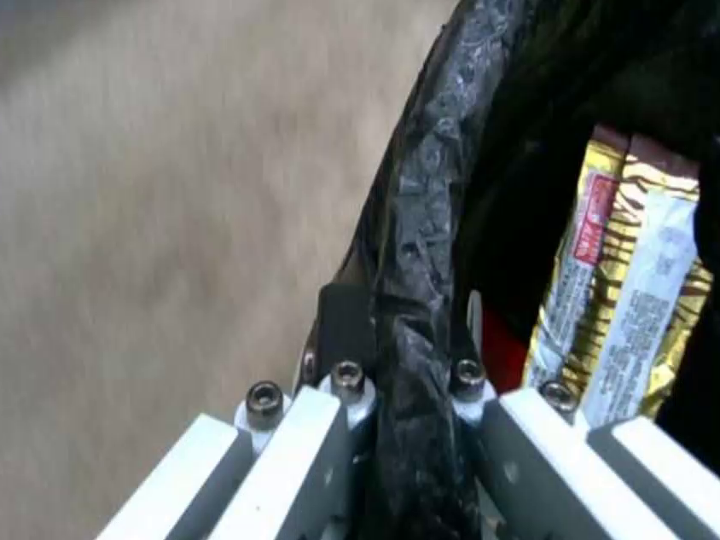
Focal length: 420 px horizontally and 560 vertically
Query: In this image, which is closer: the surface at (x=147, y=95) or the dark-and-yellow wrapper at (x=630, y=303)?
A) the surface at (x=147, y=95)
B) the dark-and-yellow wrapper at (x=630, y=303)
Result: B) the dark-and-yellow wrapper at (x=630, y=303)
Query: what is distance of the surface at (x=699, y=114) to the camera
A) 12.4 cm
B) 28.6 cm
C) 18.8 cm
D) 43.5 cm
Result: C) 18.8 cm
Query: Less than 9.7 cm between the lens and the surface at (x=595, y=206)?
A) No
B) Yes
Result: A) No
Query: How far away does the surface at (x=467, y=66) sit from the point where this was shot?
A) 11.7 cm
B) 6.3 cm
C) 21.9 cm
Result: A) 11.7 cm
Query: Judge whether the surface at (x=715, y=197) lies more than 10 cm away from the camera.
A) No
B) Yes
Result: B) Yes
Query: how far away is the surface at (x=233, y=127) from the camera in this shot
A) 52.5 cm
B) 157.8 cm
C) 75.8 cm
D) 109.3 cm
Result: A) 52.5 cm
